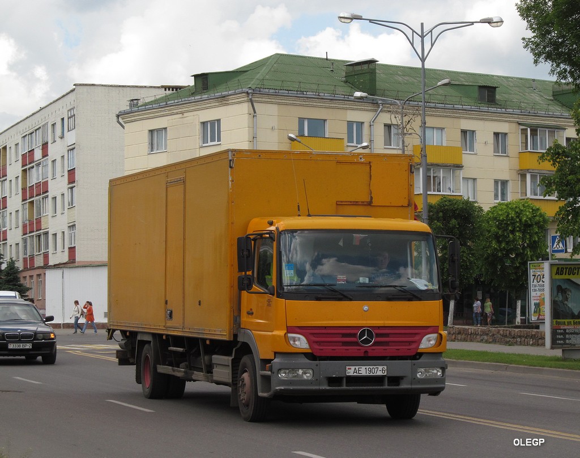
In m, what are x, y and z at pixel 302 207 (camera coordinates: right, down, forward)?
(0.16, -0.28, 12.73)

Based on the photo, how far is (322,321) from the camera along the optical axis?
1133cm

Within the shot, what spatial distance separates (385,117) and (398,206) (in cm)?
4632

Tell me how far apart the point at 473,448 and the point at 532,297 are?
80.4 ft

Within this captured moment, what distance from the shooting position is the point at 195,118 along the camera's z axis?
2239 inches

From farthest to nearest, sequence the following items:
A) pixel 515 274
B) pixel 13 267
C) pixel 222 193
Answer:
1. pixel 13 267
2. pixel 515 274
3. pixel 222 193

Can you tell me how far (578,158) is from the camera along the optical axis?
74.5 feet

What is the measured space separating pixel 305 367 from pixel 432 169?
1955 inches

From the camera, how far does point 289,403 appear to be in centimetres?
1478

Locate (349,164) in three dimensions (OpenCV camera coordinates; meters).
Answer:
(0.79, -0.85, 13.13)

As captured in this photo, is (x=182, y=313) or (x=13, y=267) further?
(x=13, y=267)

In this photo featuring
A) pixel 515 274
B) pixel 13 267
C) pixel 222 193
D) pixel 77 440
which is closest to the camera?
pixel 77 440

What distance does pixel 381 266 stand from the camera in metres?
11.8

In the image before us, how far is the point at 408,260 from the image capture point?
1186 centimetres

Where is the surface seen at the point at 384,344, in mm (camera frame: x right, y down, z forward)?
(1103, 1347, 11500)

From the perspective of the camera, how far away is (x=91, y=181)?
71.9m

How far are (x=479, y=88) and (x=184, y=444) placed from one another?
183 feet

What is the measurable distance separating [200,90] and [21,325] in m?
35.0

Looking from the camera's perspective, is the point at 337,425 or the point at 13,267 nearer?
the point at 337,425

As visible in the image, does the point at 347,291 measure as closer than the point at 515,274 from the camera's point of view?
Yes

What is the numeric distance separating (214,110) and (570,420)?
1780 inches

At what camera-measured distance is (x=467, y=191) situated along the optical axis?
61.5 meters

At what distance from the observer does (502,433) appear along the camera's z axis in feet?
36.0
